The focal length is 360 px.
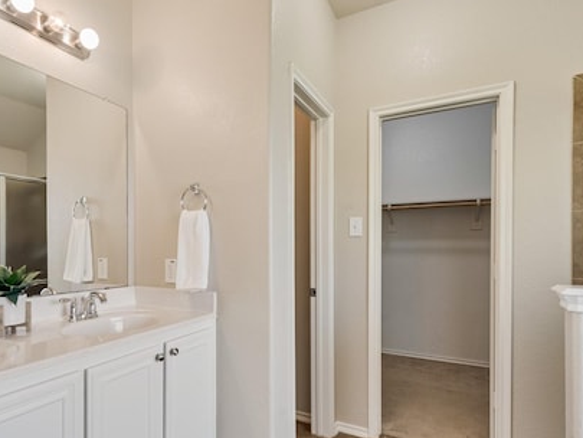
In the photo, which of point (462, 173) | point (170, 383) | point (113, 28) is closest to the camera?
point (170, 383)

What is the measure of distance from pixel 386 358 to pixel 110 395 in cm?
340

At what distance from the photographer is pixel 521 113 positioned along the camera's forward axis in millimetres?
2155

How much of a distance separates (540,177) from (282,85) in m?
1.40

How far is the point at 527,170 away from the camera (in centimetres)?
212

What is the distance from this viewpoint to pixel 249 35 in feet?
5.24

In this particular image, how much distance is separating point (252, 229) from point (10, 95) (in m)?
1.13

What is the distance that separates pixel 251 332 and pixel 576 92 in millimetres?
1937

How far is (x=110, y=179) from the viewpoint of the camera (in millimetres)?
1719

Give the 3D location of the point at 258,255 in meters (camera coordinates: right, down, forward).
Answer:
(-0.15, 0.16, 1.52)

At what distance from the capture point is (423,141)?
12.7 feet

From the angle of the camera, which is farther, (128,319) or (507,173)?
(507,173)

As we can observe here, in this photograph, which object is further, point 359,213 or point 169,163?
point 359,213

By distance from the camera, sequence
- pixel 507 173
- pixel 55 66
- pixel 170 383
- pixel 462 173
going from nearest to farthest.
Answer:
pixel 170 383 → pixel 55 66 → pixel 507 173 → pixel 462 173

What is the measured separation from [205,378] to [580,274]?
6.12 feet

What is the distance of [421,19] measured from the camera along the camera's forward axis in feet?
7.82

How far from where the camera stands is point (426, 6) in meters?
2.37

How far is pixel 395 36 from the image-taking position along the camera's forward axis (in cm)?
243

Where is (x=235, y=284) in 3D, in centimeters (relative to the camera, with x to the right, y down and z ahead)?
(-26, 29, 154)

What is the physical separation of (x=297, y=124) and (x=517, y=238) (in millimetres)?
1461

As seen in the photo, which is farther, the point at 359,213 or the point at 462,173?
the point at 462,173

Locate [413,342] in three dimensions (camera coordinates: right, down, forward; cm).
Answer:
(122, 130, 393)

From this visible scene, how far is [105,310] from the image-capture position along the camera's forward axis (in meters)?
1.56
